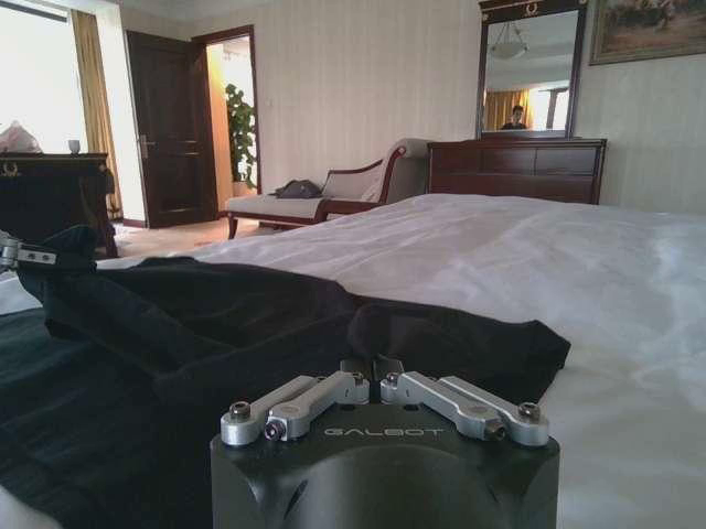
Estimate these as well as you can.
Report the point-to-point distance between the spot at column 265, row 166 and the spot at column 216, row 228.
A. 0.59 m B. 0.85 m
Answer:
B
Range to the spot at column 124, row 218?
A. 6.86 m B. 4.89 m C. 9.62 m
Answer:
B
From the camera, how far is the spot at column 163, row 123?
A. 0.56 m B. 1.13 m C. 2.30 m D. 4.66 m
Answer:
D
